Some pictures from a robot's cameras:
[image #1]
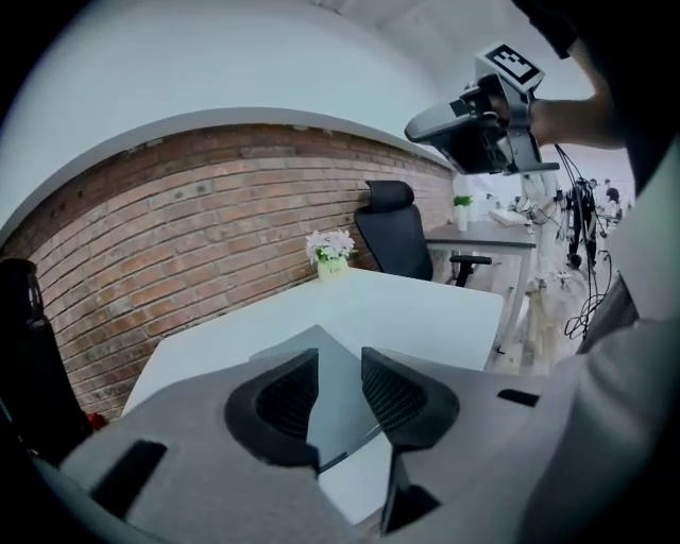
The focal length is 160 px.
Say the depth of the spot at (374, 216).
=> approx. 775 millimetres
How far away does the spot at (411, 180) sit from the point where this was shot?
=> approx. 1106 millimetres
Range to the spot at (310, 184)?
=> approx. 659 millimetres
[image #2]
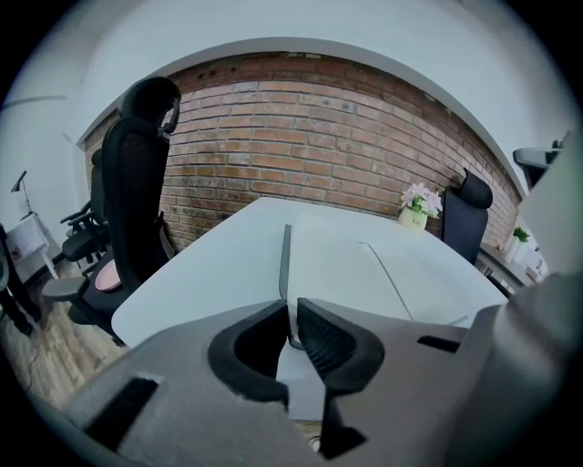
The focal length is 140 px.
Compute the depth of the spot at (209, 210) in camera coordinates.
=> approx. 695 millimetres
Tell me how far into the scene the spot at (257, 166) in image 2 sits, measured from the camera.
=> approx. 584 millimetres
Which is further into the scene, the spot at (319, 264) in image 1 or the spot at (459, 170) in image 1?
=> the spot at (319, 264) in image 1
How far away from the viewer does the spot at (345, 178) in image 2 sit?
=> approx. 573 millimetres
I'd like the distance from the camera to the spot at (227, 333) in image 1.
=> approx. 377 millimetres
